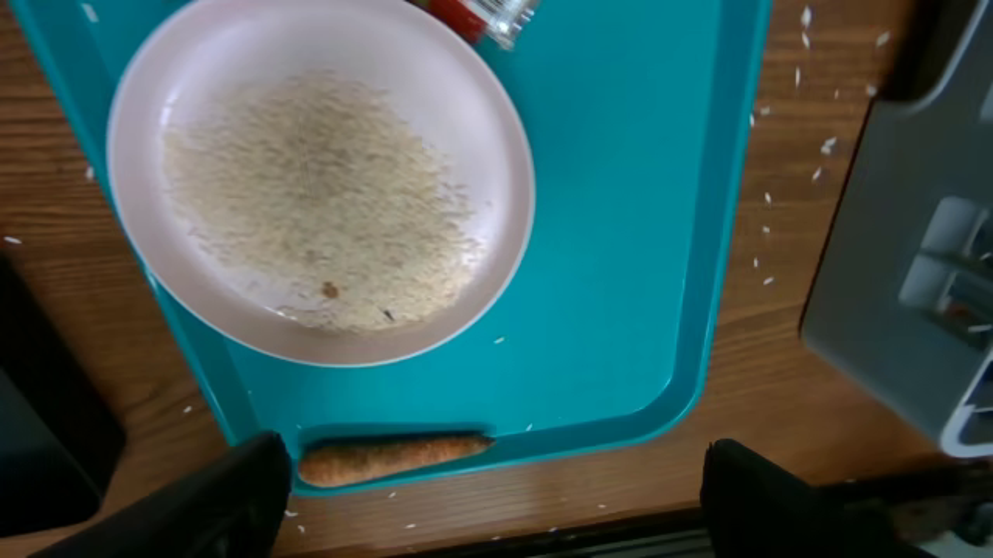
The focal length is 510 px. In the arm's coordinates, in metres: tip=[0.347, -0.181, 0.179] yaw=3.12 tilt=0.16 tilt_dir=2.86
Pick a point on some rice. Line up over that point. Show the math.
Rice: at (321, 208)
Spot straight below the gripper: (441, 179)
Gap right in the picture ≈ -0.057 m
Gap up in the picture ≈ -0.009 m
Picture right, in the arm's axes = (cos(yaw), sin(yaw)) = (cos(3.12), sin(3.12)) = (-1.000, 0.022)
Picture up, in the arm's axes = (-sin(yaw), cos(yaw)) = (-0.022, -1.000)
Move = gap right × picture right + gap up × picture up = -0.057 × (-1.000, 0.022) + (-0.009) × (-0.022, -1.000) = (0.057, 0.008) m
New position = tip + move = (0.347, -0.181) + (0.057, 0.008) = (0.404, -0.173) m
Length of the move = √(0.057² + 0.008²) = 0.058 m
Already lined up (within 0.02 m)? 0.058 ≥ 0.02, so no
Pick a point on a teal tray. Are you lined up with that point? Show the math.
Teal tray: at (629, 76)
Spot straight below the gripper: (441, 179)
Gap right in the picture ≈ 0.092 m
Gap up in the picture ≈ 0.046 m
Picture right, in the arm's axes = (cos(yaw), sin(yaw)) = (cos(3.12), sin(3.12)) = (-1.000, 0.022)
Picture up, in the arm's axes = (-sin(yaw), cos(yaw)) = (-0.022, -1.000)
Move = gap right × picture right + gap up × picture up = 0.092 × (-1.000, 0.022) + 0.046 × (-0.022, -1.000) = (-0.093, -0.044) m
New position = tip + move = (0.347, -0.181) + (-0.093, -0.044) = (0.254, -0.225) m
Length of the move = √((-0.093)² + (-0.044)²) = 0.103 m
Lined up (within 0.02 m)? 0.103 ≥ 0.02, so no
